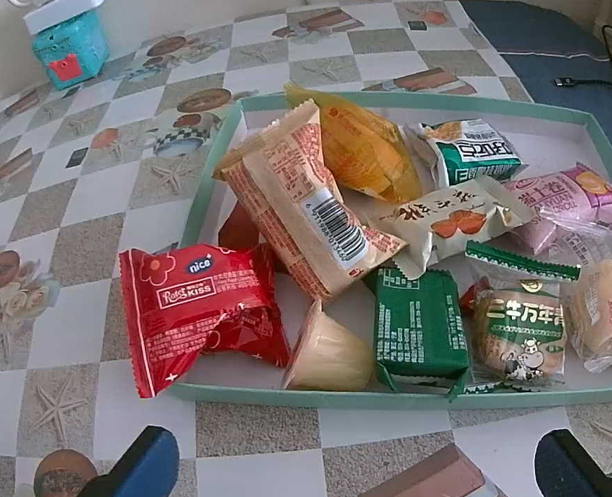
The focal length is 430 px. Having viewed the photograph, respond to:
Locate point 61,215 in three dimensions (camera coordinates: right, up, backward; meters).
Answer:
(-0.211, 0.034, -0.328)

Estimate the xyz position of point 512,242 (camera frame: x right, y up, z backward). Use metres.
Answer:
(0.117, 0.006, -0.226)

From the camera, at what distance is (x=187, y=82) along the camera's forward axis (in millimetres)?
423

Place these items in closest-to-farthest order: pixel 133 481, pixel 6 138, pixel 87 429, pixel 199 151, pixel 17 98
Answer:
pixel 133 481
pixel 87 429
pixel 199 151
pixel 6 138
pixel 17 98

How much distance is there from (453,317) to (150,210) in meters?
0.232

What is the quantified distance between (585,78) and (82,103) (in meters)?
0.571

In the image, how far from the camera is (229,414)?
21.2 cm

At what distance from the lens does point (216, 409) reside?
0.704 ft

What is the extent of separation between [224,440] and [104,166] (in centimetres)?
27.1

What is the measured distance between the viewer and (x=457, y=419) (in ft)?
0.639

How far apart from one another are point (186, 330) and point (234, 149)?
9.8 centimetres

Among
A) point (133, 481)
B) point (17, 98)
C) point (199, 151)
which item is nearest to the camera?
point (133, 481)

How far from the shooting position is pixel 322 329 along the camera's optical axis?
7.54 inches

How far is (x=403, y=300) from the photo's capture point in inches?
7.93

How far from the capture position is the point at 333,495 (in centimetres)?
18.0

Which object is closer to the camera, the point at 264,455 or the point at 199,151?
the point at 264,455

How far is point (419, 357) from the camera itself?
16.9cm

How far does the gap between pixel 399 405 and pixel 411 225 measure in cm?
9.6

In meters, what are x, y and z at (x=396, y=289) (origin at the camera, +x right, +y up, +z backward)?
(0.045, -0.020, -0.209)

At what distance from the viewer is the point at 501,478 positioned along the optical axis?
17.1 centimetres

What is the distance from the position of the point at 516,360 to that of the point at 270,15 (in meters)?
0.494

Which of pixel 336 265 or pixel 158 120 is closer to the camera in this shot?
pixel 336 265

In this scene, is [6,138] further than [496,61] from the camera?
Yes
